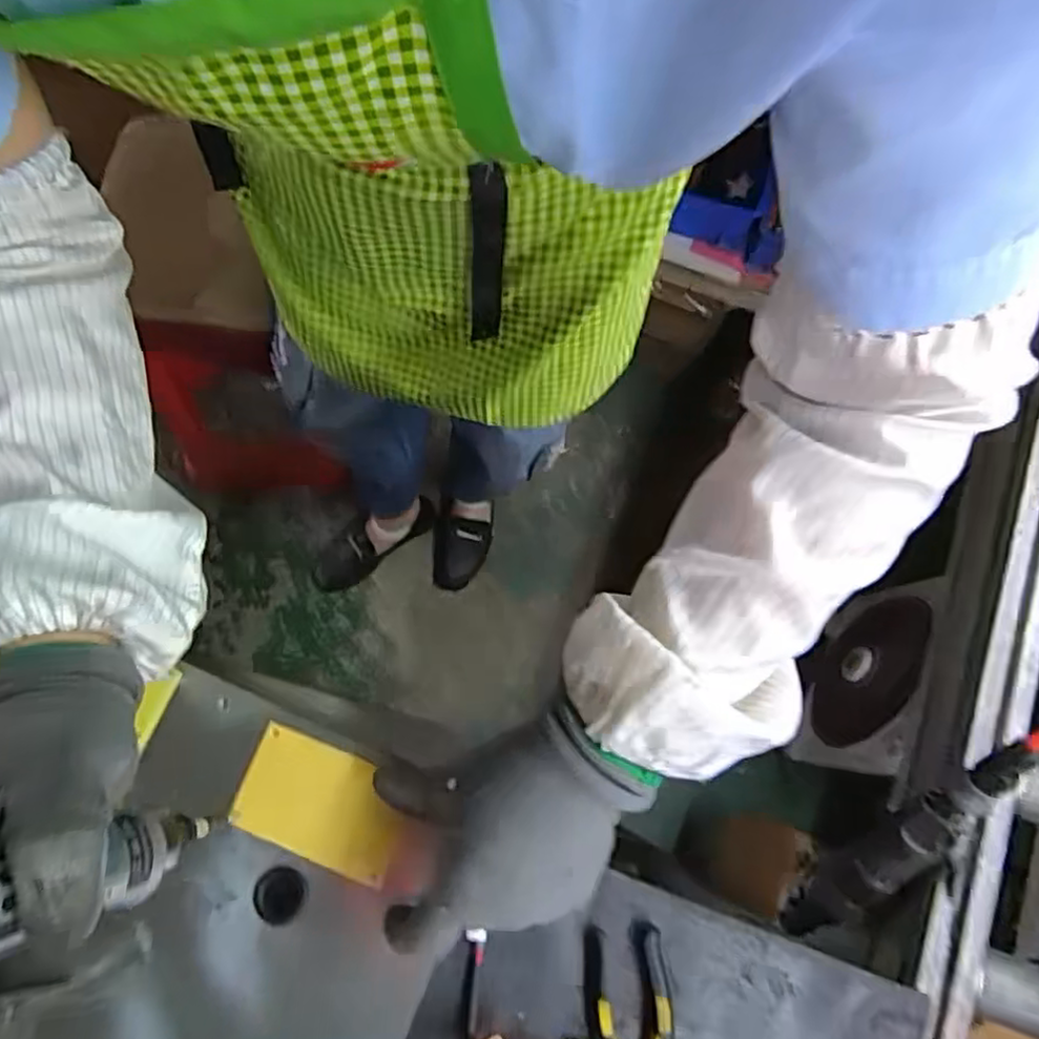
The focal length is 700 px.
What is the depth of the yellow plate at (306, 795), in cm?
39.5
